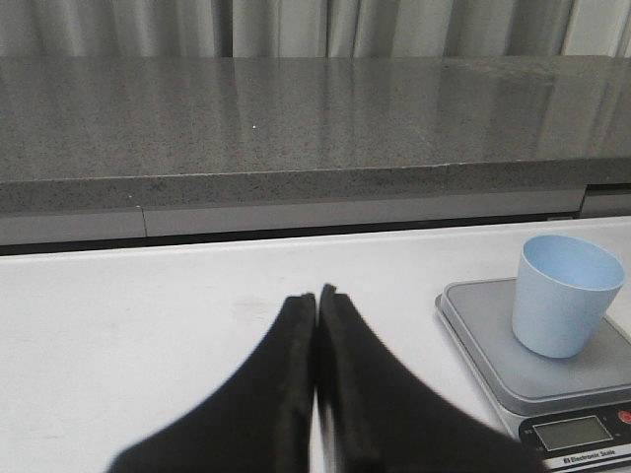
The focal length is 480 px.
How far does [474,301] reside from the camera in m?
0.47

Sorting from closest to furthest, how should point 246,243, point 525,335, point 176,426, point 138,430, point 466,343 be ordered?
point 176,426, point 138,430, point 525,335, point 466,343, point 246,243

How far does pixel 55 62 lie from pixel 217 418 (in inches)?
44.29

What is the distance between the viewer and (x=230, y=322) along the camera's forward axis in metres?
0.48

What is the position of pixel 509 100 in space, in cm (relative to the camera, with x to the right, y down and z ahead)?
(33.7, -20.0, 85.0)

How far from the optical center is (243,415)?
0.07 m

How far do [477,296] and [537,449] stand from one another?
0.16 m

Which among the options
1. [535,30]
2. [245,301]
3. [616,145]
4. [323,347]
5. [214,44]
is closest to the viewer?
[323,347]

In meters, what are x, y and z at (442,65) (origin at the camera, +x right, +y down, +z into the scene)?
(0.279, -0.331, 1.079)

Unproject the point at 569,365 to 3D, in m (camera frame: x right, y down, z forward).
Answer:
(0.207, 0.123, 0.398)

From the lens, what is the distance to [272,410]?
0.228ft

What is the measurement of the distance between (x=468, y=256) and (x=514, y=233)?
0.316 ft

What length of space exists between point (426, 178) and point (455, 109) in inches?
9.83

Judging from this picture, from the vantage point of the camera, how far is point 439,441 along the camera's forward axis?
0.06 m

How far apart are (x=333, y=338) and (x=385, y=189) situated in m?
0.51

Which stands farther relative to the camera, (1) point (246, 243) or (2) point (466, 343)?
(1) point (246, 243)

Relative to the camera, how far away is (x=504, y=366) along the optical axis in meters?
0.40

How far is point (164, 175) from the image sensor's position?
549 mm

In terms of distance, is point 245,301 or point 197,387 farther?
point 245,301

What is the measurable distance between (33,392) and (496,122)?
67.5 cm

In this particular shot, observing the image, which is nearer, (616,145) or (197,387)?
(197,387)

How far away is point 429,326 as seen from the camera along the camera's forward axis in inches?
19.21

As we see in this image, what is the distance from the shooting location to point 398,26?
1178mm
